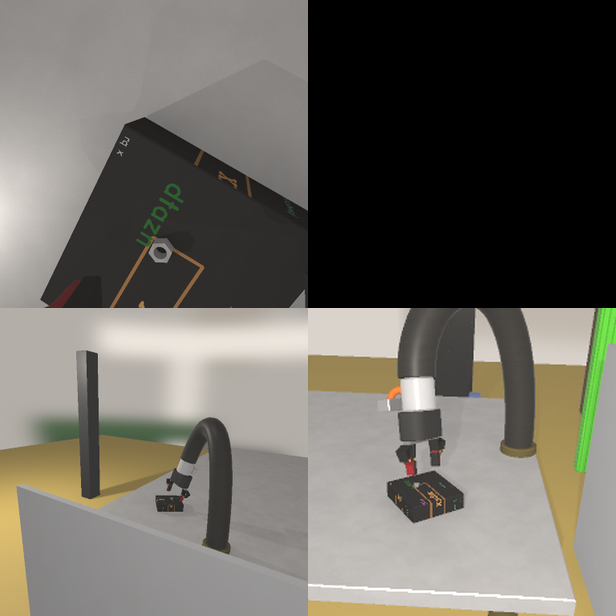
Q: If I'm looking through this camera, how far away is the nut at (158,255)?
A: 0.139 m
Q: Tell me the distance between the camera and the box at (203,224).
A: 0.133 m
Q: Is pixel (69,277) at less than 0.2 m from the camera?
A: Yep
